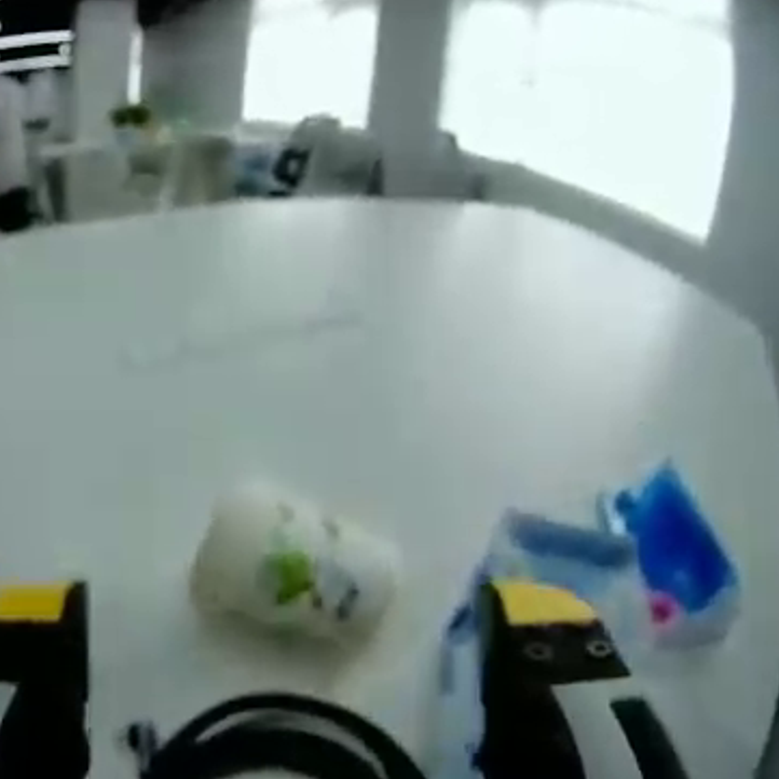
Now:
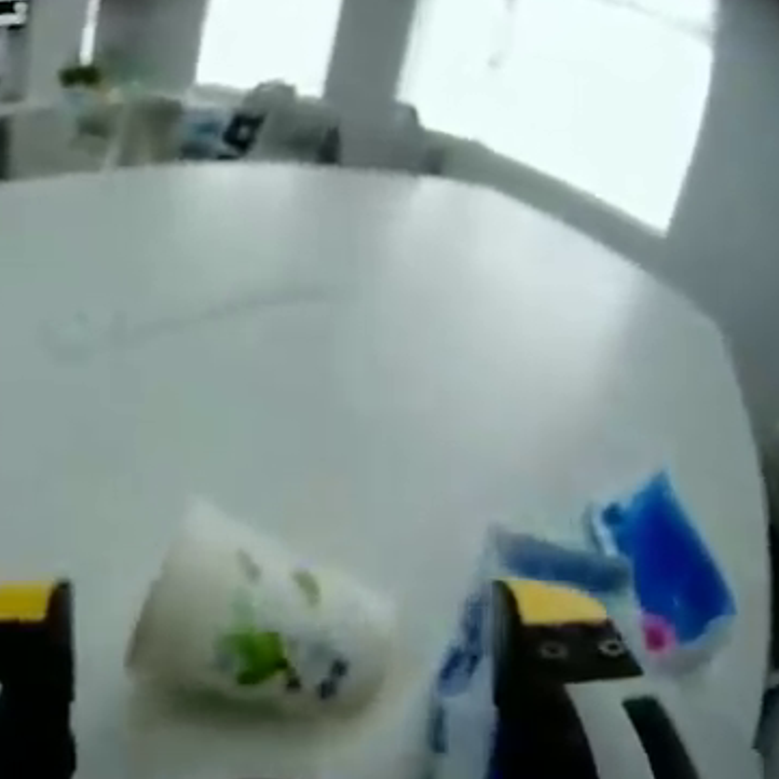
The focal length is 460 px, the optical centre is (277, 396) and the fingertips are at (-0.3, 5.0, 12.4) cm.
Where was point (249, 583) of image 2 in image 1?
[284, 522]
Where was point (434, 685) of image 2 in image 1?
[443, 634]
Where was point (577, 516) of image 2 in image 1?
[590, 500]
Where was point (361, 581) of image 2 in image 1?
[378, 535]
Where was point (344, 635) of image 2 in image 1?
[357, 563]
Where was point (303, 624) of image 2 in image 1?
[325, 553]
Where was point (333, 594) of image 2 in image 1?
[351, 536]
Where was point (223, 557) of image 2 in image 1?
[265, 510]
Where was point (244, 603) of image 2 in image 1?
[280, 534]
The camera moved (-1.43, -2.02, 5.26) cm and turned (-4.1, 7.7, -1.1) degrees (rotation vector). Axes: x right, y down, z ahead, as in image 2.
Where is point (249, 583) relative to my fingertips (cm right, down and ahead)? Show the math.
Match in image 1: (284, 522)
Lens distortion: too large to triangulate
Depth ≈ 13.5 cm
Right of the camera ≈ -0.9 cm
Down from the camera ≈ 5.8 cm
Offset = (right, down, depth) - fingertips = (-0.9, 5.8, 13.5) - (-0.3, 5.0, 12.4) = (-0.6, 0.8, 1.1) cm
Between the fingers? maybe
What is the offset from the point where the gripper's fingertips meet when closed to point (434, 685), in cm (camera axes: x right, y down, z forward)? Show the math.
Match in image 1: (443, 634)
Lens distortion: too large to triangulate
Depth ≈ 16.5 cm
Right of the camera ≈ 6.9 cm
Down from the camera ≈ 12.7 cm
Offset = (right, down, depth) - fingertips = (6.9, 12.7, 16.5) - (-0.3, 5.0, 12.4) = (7.2, 7.7, 4.1) cm
Between the fingers? no
